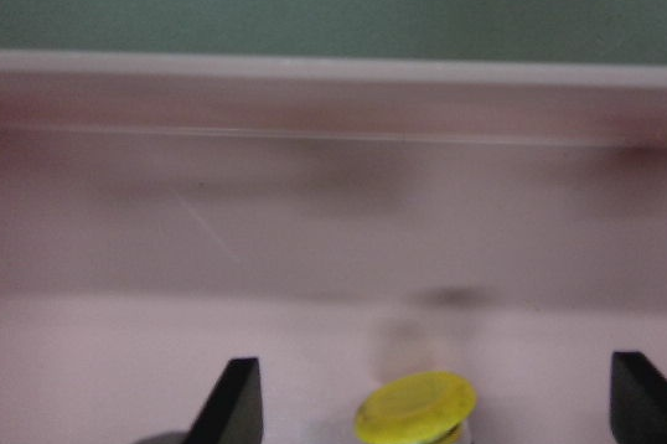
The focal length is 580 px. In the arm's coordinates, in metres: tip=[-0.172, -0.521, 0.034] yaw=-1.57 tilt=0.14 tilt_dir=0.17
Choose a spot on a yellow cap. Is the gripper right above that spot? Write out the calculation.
Yellow cap: pixel (415, 408)
Going straight down, the gripper lands at: (428, 334)
Gap right in the picture ≈ -0.004 m
Gap up in the picture ≈ -0.016 m
Picture right, in the arm's axes = (cos(yaw), sin(yaw)) = (cos(-1.57), sin(-1.57)) = (0.001, -1.000)
Picture up, in the arm's axes = (-sin(yaw), cos(yaw)) = (1.000, 0.001)
Move = gap right · picture right + gap up · picture up = -0.004 · (0.001, -1.000) + (-0.016) · (1.000, 0.001) = (-0.016, 0.004) m
New position = tip + move = (-0.172, -0.521) + (-0.016, 0.004) = (-0.188, -0.517) m
Distance to move = √((-0.016)² + 0.004²) = 0.016 m
Lined up (within 0.02 m)? 0.016 < 0.02, so yes
